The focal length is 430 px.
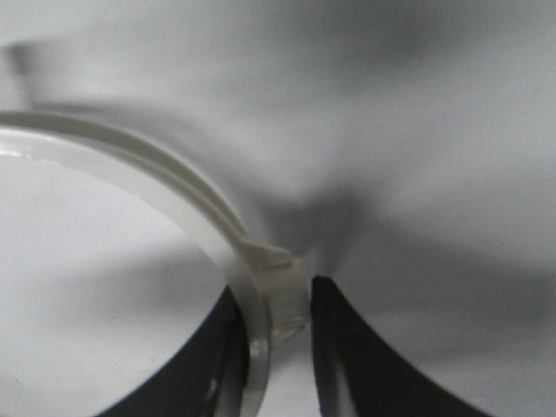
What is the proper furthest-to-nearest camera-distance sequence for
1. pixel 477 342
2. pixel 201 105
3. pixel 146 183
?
1. pixel 477 342
2. pixel 201 105
3. pixel 146 183

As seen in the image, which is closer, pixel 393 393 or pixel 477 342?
pixel 393 393

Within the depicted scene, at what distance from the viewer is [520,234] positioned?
5.03 inches

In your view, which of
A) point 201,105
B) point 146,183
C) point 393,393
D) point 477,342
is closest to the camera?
point 393,393

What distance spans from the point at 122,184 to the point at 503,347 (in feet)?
0.416

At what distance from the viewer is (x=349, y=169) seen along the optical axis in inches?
4.77

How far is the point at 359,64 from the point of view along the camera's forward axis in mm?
113

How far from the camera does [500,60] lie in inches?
4.46

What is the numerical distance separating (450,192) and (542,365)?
70 millimetres

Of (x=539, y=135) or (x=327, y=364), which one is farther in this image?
(x=539, y=135)

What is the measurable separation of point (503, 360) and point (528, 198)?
0.181 ft

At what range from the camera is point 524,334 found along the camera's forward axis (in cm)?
13.8

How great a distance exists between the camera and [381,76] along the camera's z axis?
4.48 inches

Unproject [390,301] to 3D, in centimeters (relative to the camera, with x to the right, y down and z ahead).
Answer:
(3.6, 3.2, 13.3)

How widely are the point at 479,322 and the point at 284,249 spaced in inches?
2.63

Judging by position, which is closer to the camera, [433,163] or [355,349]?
[355,349]

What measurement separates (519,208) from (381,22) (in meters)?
0.067

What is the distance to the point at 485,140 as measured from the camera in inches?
4.70

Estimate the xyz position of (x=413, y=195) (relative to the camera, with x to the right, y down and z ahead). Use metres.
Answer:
(0.040, -0.001, 0.123)

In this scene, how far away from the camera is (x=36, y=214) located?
0.406ft

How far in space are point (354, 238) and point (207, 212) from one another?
49 millimetres

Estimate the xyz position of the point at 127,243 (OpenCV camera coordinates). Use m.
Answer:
(-0.044, 0.013, 0.127)

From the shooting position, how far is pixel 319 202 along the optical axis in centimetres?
12.4
